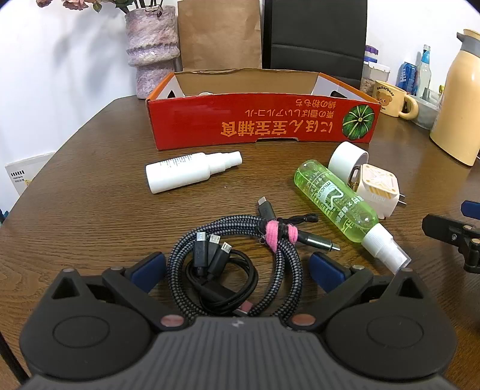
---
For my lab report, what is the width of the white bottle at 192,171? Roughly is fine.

29 millimetres

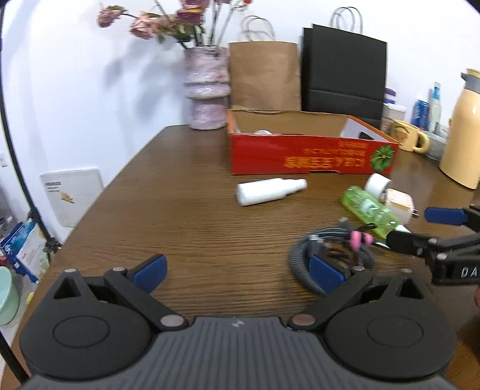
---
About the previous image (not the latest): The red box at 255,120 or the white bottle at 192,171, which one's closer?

the white bottle

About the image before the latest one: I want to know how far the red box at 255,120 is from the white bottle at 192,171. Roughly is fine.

113 millimetres

